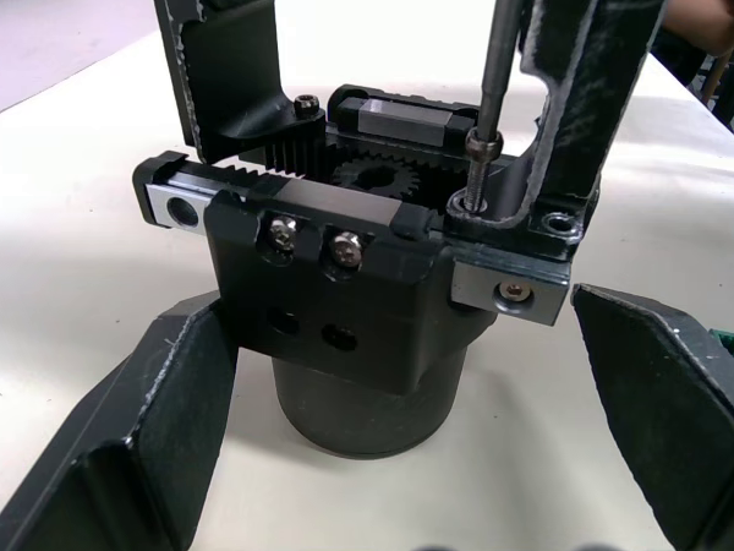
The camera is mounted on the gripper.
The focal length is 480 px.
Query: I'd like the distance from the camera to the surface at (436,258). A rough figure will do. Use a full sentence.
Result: The z-distance from the camera to the surface at (436,258) is 3 in.
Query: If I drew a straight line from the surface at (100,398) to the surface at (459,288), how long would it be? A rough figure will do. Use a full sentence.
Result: A straight line from the surface at (100,398) to the surface at (459,288) would be 2 in long.
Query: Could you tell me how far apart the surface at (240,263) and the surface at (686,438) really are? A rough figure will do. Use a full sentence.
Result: The surface at (240,263) and the surface at (686,438) are 3 in apart.
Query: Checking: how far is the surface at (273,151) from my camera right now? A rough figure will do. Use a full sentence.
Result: Looking through the camera, the surface at (273,151) is about 4 in away.
